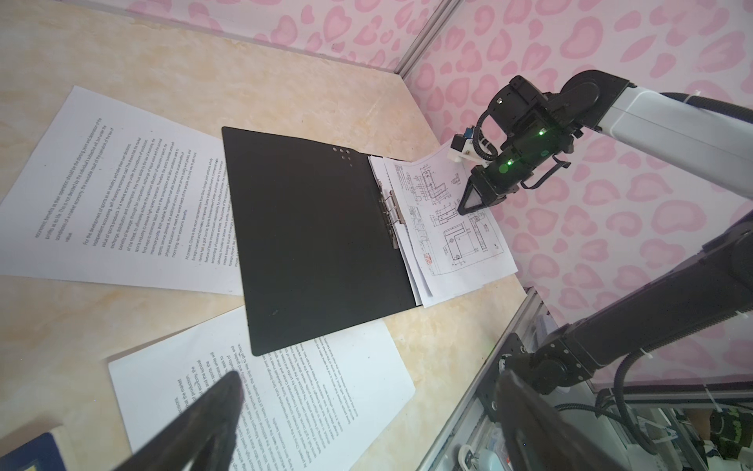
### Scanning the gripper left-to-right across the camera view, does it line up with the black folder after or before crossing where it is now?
before

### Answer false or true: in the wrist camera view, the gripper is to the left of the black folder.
false

